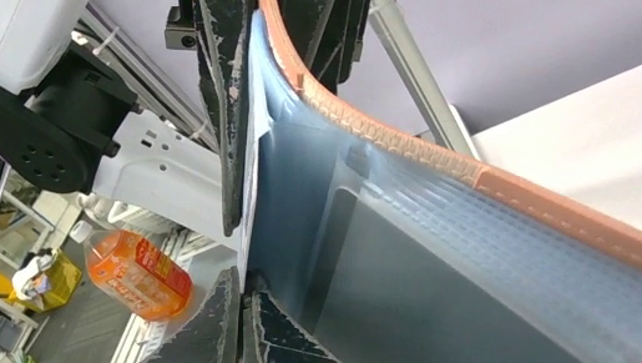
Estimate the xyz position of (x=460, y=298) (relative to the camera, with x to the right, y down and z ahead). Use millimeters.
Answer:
(28, 24, 115)

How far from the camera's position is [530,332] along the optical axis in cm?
10.8

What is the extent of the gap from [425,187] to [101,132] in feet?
1.059

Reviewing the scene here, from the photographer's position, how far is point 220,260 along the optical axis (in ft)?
2.751

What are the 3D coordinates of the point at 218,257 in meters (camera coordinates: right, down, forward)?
(-0.166, 0.123, 0.850)

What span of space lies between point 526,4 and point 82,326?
2.964 meters

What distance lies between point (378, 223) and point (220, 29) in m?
0.083

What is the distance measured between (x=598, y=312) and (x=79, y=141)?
34.8 centimetres

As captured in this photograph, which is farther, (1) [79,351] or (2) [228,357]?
(1) [79,351]

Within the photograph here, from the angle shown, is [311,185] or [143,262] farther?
[143,262]

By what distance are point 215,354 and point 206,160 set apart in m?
0.336

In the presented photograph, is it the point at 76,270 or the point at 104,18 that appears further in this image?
the point at 76,270

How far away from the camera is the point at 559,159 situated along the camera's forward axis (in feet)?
1.893

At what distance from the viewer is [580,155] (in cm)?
56.5

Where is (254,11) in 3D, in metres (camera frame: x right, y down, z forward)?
(-0.021, -0.051, 0.166)

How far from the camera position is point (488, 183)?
101 mm

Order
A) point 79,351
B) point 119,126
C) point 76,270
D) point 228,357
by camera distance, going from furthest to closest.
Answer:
point 76,270 → point 79,351 → point 119,126 → point 228,357

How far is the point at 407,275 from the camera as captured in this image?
0.121 m

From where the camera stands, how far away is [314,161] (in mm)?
121

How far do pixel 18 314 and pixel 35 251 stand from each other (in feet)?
1.950

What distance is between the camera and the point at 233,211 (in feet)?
0.554

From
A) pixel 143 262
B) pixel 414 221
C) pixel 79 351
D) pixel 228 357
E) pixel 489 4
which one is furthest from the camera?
pixel 79 351

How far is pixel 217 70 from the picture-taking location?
0.166 meters
